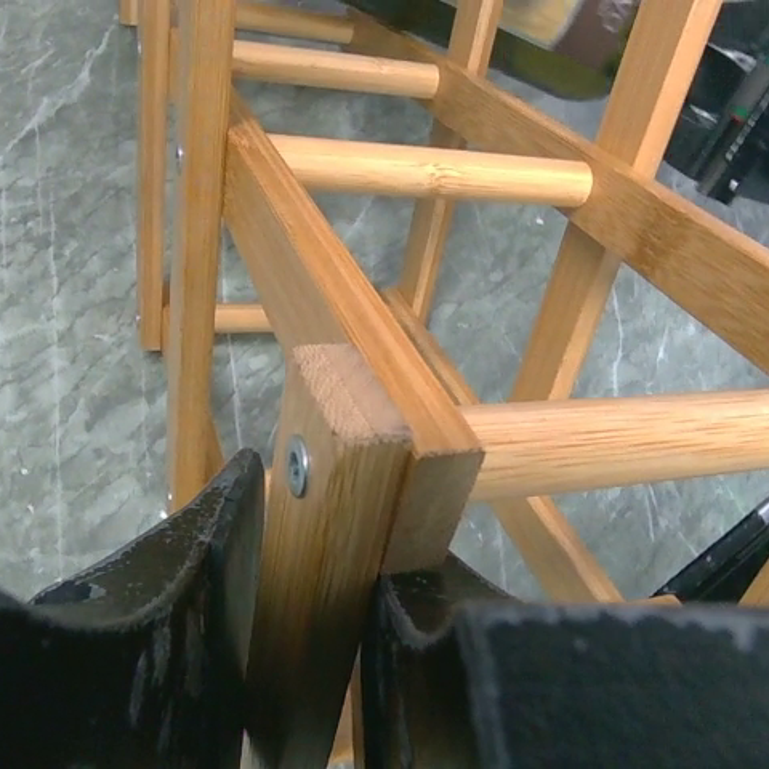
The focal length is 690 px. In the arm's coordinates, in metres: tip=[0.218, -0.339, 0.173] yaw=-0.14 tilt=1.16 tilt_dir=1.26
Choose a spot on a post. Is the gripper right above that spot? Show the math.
Post: pixel (338, 483)
Going straight down, the gripper lands at: (306, 469)
Gap right in the picture ≈ -0.023 m, after correcting for the viewing angle (in raw pixels, the point is right of the landing spot)
Gap up in the picture ≈ -0.011 m
Picture right, in the arm's axes = (cos(yaw), sin(yaw)) = (cos(-0.14), sin(-0.14)) = (0.990, -0.140)
Picture up, in the arm's axes = (-sin(yaw), cos(yaw)) = (0.140, 0.990)
Move = gap right × picture right + gap up × picture up = -0.023 × (0.990, -0.140) + (-0.011) × (0.140, 0.990) = (-0.024, -0.008) m
New position = tip + move = (0.218, -0.339) + (-0.024, -0.008) = (0.194, -0.347) m
Length of the move = √((-0.024)² + (-0.008)²) = 0.025 m
Lined up (within 0.02 m)? 0.025 ≥ 0.02, so no
